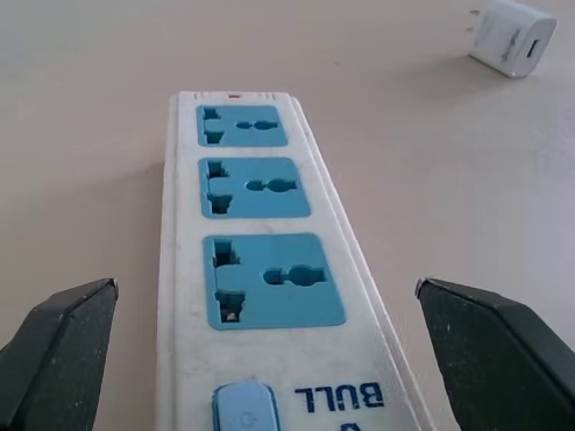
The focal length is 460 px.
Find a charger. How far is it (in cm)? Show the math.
Pixel: (511, 35)
Opposite edges: (475, 24), (544, 51)
Apparent span = √((544 − 475)² + (51 − 24)²) = 74 px
Physical span ≈ 4.6 cm
Depth = focal length × physical span ÷ apparent span = 460 × 4.6 ÷ 74 = 28.6 cm
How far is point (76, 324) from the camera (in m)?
0.079
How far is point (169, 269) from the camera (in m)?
0.115
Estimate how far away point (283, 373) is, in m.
0.095
